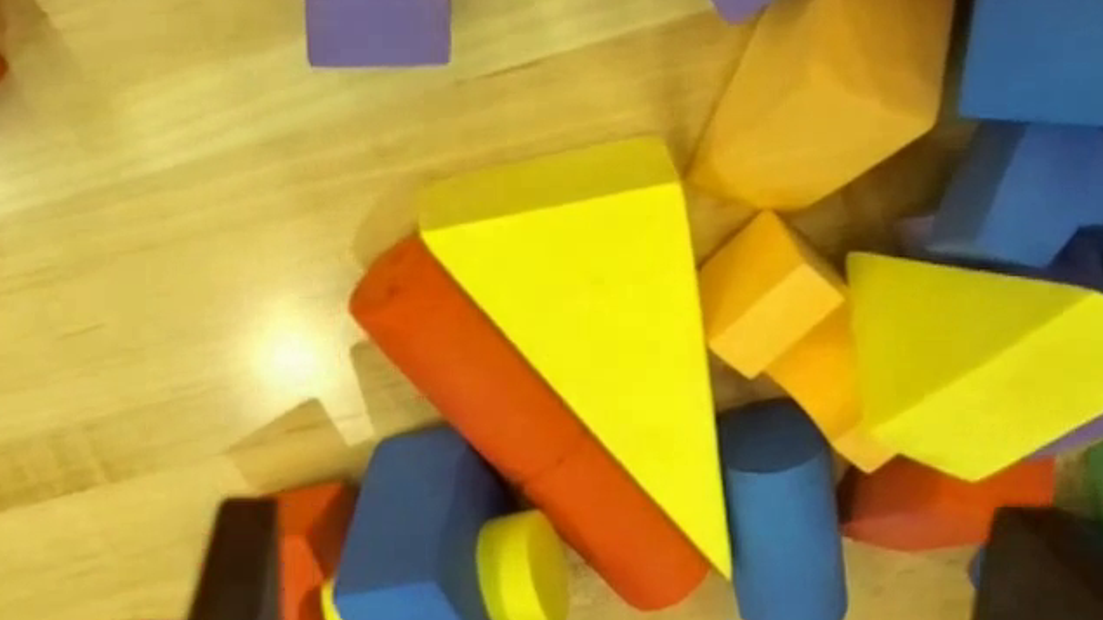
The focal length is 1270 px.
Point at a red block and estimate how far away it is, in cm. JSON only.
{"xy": [528, 428], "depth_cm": 39.7}
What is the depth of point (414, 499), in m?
0.408
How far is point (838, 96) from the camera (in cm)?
32.5
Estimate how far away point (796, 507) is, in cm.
40.9
